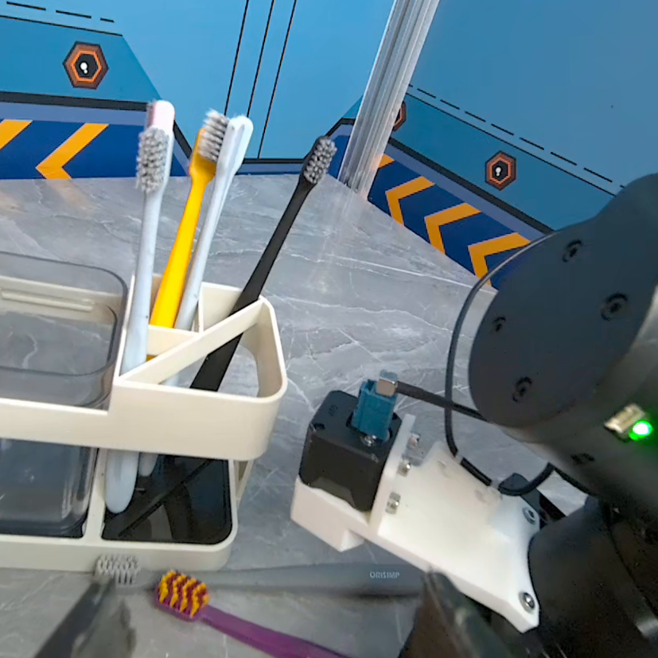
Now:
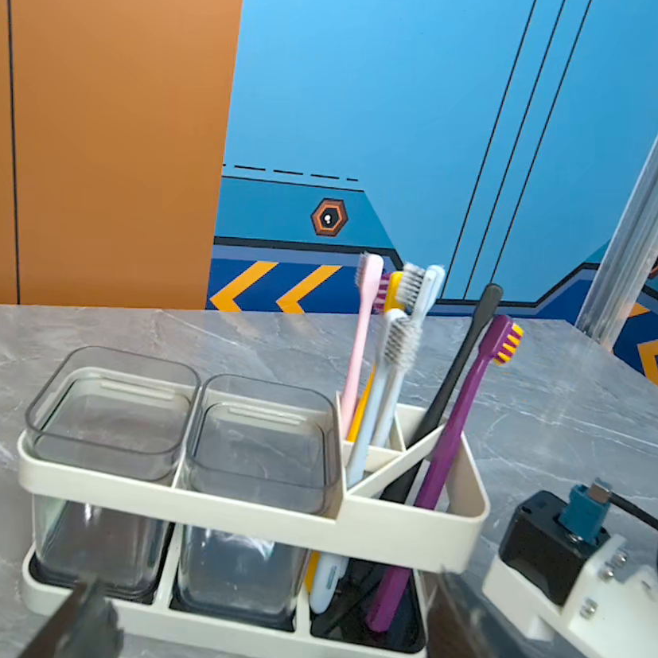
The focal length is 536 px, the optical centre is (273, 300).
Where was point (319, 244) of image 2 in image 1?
[77, 98]
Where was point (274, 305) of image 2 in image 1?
[33, 171]
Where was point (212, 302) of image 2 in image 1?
out of view
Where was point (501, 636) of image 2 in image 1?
on the gripper
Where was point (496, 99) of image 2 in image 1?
out of view
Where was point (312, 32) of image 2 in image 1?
out of view
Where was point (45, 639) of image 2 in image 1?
on the gripper
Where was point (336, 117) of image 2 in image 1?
out of view
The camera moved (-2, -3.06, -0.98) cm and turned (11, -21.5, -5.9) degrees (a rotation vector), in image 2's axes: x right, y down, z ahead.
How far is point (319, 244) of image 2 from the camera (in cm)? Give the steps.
Same point in image 1: (77, 98)
Lens distortion: small, but non-square pixels can throw off triangulation
Depth: about 64.4 cm
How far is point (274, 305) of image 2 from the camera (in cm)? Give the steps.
Same point in image 1: (33, 171)
Lens distortion: small, but non-square pixels can throw off triangulation
Depth: about 66.3 cm
